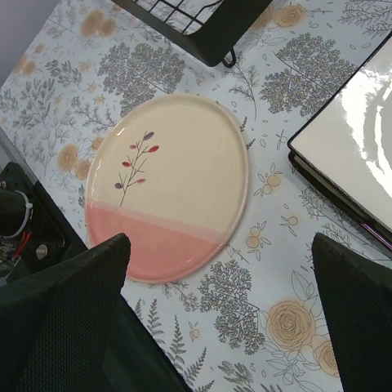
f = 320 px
1. How far do the arm's fingertips sit from the sprig motif near column 131, row 168 in cm?
25.8
